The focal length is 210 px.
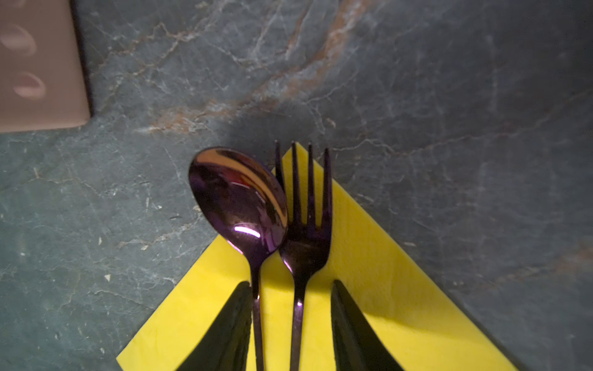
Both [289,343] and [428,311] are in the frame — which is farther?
[289,343]

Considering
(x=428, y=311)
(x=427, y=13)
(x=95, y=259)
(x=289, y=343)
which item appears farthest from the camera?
(x=95, y=259)

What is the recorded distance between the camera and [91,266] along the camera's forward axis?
0.440ft

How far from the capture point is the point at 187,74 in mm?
89

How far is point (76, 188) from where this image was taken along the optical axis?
121mm

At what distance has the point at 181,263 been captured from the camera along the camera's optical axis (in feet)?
0.379

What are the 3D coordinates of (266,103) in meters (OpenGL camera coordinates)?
(-0.010, 0.028, -0.084)

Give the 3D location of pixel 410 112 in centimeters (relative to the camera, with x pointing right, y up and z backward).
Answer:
(4.3, 2.2, -7.4)

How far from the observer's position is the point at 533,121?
0.219ft

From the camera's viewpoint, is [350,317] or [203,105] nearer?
[350,317]

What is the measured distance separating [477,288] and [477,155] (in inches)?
1.99

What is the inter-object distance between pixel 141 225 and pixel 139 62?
3.07 inches

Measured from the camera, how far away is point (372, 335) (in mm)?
64

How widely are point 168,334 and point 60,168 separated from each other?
0.370 feet

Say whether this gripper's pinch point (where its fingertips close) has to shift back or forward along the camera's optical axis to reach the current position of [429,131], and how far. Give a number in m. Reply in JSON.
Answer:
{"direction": "back", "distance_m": 0.020}

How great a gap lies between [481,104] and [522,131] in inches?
0.61

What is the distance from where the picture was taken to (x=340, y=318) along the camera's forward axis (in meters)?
0.078

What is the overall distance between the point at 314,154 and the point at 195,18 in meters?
0.070

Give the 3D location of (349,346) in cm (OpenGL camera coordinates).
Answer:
(1.9, -5.2, -6.8)

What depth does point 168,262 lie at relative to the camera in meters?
0.118

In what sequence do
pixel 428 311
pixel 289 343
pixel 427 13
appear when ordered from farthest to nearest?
pixel 289 343 > pixel 428 311 > pixel 427 13

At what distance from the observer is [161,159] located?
0.336 feet

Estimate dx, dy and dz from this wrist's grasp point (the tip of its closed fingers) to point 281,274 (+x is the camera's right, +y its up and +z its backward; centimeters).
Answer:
(-0.3, 0.7, -0.5)

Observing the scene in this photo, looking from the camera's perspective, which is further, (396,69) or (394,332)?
(394,332)

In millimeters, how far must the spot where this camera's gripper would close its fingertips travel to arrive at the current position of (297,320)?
18

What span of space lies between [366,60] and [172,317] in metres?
0.163

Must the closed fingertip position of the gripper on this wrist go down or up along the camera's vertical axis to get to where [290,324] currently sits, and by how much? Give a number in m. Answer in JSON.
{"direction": "down", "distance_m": 0.020}
